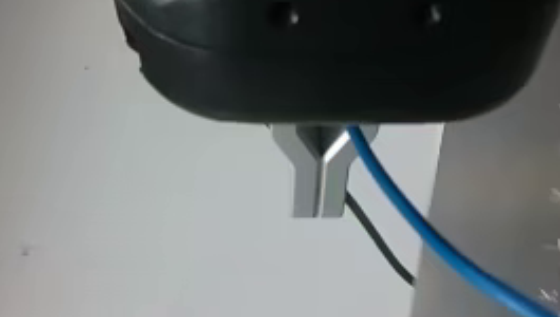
> What is the depth value of the spot at 512,201 (inches)? Format: JSON
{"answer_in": 10.4}
> Depth of the spot at 510,168 from the viewer (inches)? Format: JSON
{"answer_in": 10.6}
> What distance is the spot at 552,246 from the camera at (inches)? Format: JSON
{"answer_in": 9.9}
> From the camera, how far is the spot at 539,119 (inches)? Format: JSON
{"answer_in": 10.8}
> How far is the spot at 427,299 from where the picture was taken (inches)? Format: JSON
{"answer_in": 10.3}
> How far away does the spot at 474,296 sit from the point where this was shot (inches)? Format: JSON
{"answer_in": 10.0}
> Work out how far the spot at 523,89 is from the camera's viewpoint. In inches, please. Format: JSON
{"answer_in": 11.0}
